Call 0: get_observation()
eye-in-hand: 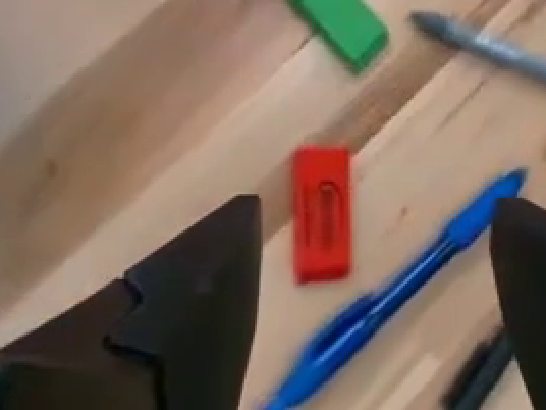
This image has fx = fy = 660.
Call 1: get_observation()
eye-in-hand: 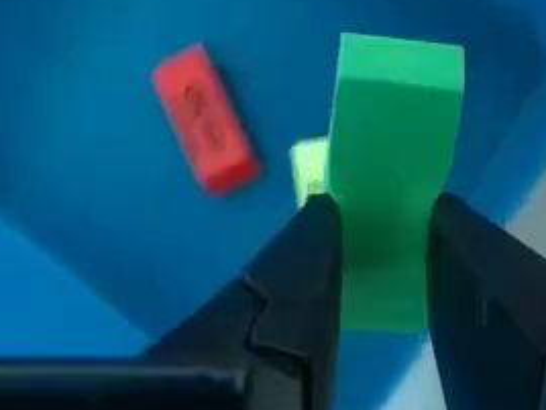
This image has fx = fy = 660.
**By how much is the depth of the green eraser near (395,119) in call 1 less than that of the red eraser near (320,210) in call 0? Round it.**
6 inches

